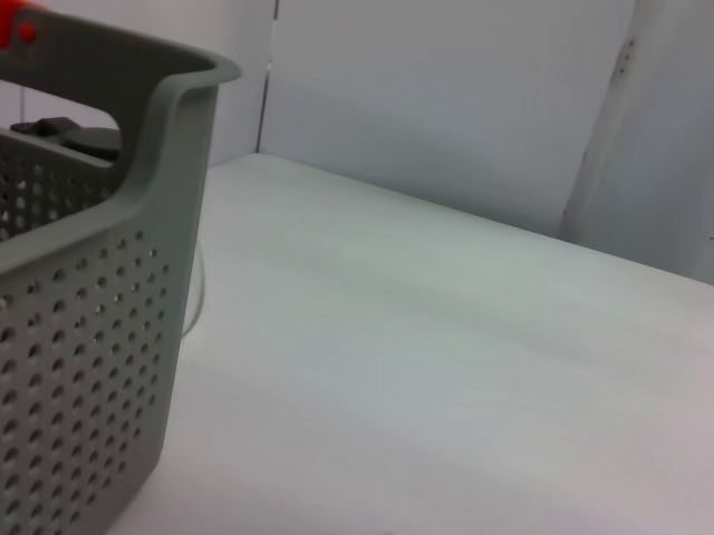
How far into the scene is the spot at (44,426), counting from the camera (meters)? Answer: 0.209 meters.
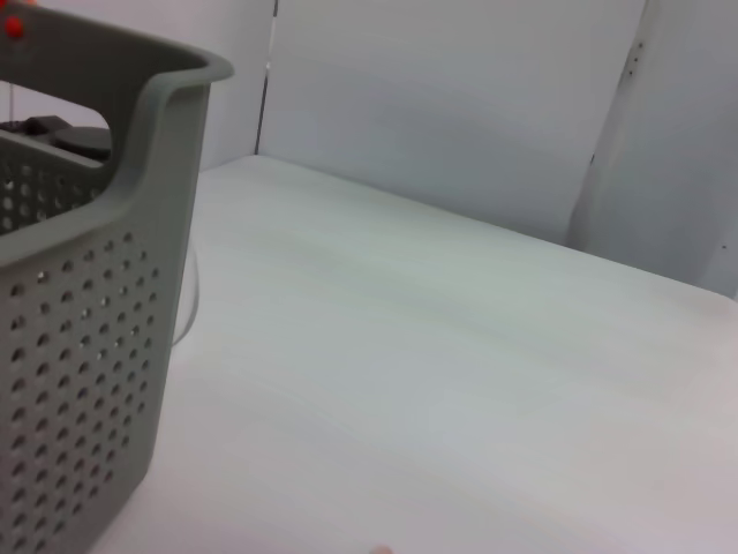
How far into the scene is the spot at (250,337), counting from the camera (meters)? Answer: 0.461 meters.
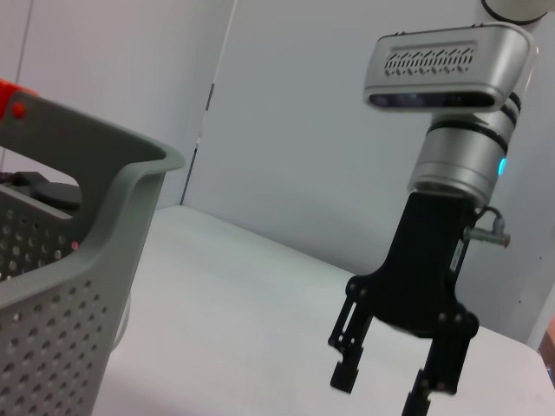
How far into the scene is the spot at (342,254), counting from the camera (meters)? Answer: 0.818 meters.
